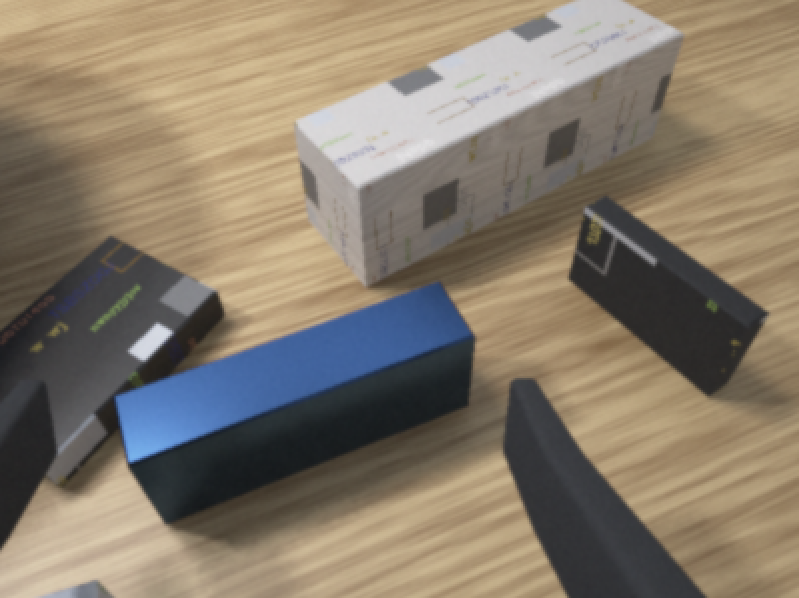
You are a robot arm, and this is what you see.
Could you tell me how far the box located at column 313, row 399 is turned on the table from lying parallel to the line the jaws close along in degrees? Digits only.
21
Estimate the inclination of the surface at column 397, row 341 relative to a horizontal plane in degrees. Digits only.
0
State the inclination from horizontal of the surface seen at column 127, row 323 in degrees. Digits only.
0
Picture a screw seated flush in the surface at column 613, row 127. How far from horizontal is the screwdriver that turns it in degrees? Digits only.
0
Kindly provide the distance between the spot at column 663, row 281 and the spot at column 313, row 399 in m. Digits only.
0.106
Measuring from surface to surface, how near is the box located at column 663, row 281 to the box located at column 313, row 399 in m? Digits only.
0.054
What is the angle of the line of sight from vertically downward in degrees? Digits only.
39
